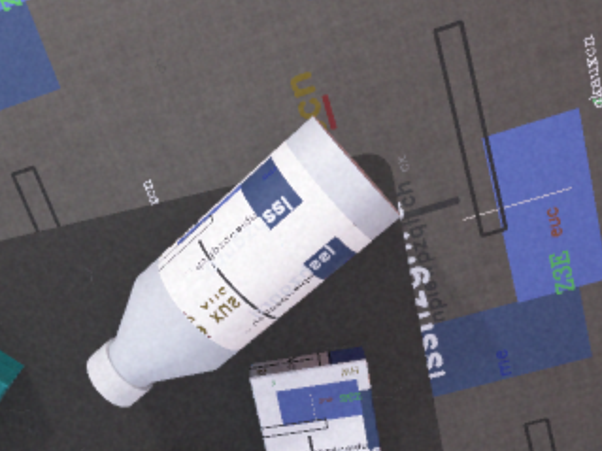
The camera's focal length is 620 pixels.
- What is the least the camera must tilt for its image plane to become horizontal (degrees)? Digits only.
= 15
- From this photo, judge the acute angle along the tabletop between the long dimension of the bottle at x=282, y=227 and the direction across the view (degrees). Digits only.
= 42
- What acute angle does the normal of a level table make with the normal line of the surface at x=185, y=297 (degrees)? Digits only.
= 24
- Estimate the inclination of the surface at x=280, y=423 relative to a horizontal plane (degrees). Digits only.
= 0
